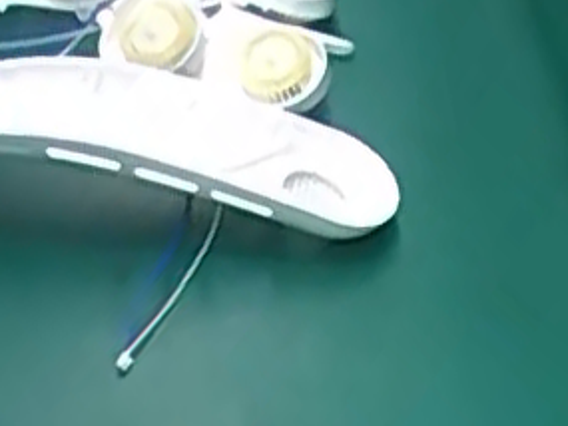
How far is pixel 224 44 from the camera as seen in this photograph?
1.776 ft

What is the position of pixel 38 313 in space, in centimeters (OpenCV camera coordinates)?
(-8.7, 3.6, 44.9)

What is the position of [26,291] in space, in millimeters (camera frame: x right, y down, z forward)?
(-93, 28, 458)

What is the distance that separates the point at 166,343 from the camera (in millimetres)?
443

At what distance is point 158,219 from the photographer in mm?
489

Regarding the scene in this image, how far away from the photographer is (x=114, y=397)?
0.423m

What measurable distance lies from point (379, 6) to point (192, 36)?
221 mm

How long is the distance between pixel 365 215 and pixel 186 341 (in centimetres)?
8.6

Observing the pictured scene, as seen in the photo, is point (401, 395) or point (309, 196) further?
point (309, 196)

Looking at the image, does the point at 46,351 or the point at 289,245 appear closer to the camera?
the point at 46,351

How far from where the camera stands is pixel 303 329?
45.6 cm

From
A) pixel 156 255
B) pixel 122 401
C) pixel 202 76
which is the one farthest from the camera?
pixel 202 76

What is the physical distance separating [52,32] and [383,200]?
0.604 feet

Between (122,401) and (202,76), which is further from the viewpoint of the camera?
(202,76)

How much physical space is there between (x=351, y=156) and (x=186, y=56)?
97 mm

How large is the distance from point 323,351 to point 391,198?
2.74 inches

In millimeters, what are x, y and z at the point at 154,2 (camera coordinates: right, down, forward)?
(-56, -91, 536)

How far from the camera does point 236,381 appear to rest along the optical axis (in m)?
0.430

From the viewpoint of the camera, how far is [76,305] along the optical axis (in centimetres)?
44.8

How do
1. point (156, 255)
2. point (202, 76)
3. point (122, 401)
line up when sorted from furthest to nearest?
point (202, 76) → point (156, 255) → point (122, 401)

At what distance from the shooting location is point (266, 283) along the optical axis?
0.473m

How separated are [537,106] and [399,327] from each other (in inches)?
7.17

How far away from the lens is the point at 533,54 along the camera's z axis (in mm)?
612
